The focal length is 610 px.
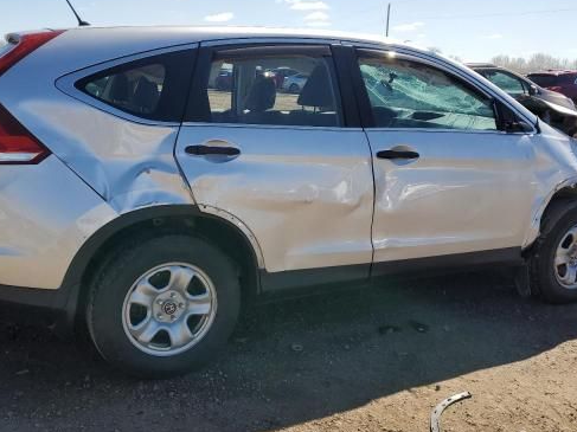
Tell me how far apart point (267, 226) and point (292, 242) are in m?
0.19

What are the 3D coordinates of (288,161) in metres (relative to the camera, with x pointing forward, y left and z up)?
(3.12, 0.00, 0.28)

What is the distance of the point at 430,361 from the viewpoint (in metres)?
3.53

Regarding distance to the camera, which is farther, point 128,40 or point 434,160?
point 434,160

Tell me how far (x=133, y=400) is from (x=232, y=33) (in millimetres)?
1937

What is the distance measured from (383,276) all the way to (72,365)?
5.97 ft

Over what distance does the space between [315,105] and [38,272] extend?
5.49ft

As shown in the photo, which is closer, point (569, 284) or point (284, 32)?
point (284, 32)

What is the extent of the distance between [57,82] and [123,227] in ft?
2.42

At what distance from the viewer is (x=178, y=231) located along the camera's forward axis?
302 centimetres

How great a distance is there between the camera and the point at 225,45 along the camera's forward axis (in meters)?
3.13

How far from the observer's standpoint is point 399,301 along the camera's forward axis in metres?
4.35

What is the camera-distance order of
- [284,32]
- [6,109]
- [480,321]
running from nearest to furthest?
1. [6,109]
2. [284,32]
3. [480,321]

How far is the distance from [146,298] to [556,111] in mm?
3076

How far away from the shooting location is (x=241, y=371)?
330 centimetres

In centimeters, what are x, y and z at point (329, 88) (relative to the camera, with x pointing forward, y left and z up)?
(338, -23, 71)

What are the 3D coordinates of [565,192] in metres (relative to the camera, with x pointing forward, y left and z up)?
(4.24, -1.90, 0.16)

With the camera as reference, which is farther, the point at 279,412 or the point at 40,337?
the point at 40,337

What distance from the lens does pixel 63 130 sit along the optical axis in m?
2.72

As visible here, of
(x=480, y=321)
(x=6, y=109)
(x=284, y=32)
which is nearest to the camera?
(x=6, y=109)

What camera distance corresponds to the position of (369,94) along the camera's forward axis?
11.4 ft

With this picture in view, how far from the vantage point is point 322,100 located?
337cm

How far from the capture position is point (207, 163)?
294cm
